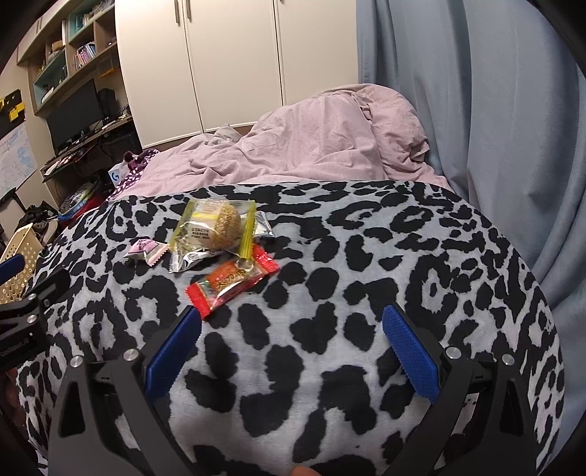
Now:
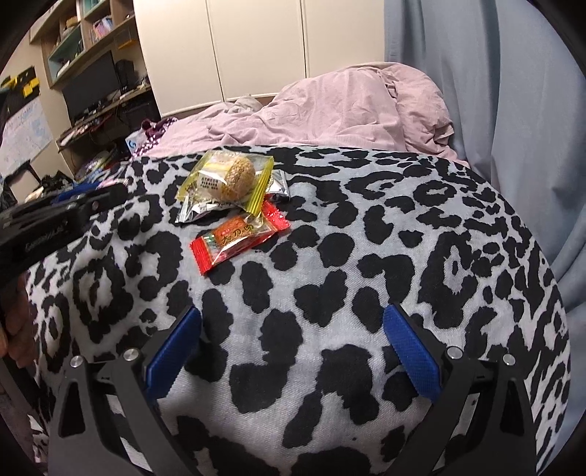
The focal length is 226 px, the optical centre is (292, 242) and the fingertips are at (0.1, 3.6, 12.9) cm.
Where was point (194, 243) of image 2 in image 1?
[189, 289]
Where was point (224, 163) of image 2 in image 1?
[211, 212]
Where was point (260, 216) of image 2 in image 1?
[250, 260]
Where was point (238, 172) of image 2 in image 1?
[227, 220]
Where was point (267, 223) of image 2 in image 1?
[257, 266]
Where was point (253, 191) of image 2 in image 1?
[242, 236]
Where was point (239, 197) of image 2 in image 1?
[229, 244]
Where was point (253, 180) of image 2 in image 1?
[240, 225]
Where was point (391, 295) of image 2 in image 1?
[377, 313]
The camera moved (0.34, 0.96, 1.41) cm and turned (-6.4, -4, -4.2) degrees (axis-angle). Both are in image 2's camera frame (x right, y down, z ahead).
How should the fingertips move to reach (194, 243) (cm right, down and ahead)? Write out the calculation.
Match in image 1: (189, 289)
Lens distortion: too large to triangulate
Depth by eye ≈ 15.5 cm
Right of the camera ≈ -7.2 cm
Down from the camera ≈ 0.1 cm
From the fingertips = (right, down, depth) − fingertips = (-7.2, 0.1, 15.5) − (0.1, 3.6, 12.9) = (-7.3, -3.5, 2.6) cm
Is that point where the fingertips would close? no
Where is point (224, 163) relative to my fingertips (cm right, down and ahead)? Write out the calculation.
Match in image 1: (211, 212)
Lens distortion: too large to triangulate
Depth by eye ≈ 15.2 cm
Right of the camera ≈ -4.9 cm
Down from the camera ≈ -5.7 cm
From the fingertips = (right, down, depth) − fingertips = (-4.9, -5.7, 15.2) − (0.1, 3.6, 12.9) = (-5.0, -9.3, 2.3) cm
Is that point where the fingertips would close? no
